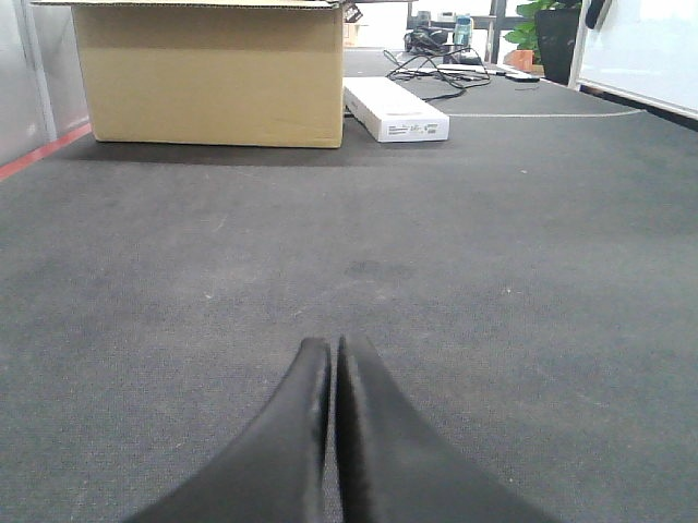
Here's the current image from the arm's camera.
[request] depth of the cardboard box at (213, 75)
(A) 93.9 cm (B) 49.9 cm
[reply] (A)
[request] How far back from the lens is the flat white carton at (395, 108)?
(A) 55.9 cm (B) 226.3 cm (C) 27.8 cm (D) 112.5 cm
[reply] (D)
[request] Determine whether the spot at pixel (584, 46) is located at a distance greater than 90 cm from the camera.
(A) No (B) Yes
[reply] (B)
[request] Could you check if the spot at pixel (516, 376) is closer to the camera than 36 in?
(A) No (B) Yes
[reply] (B)
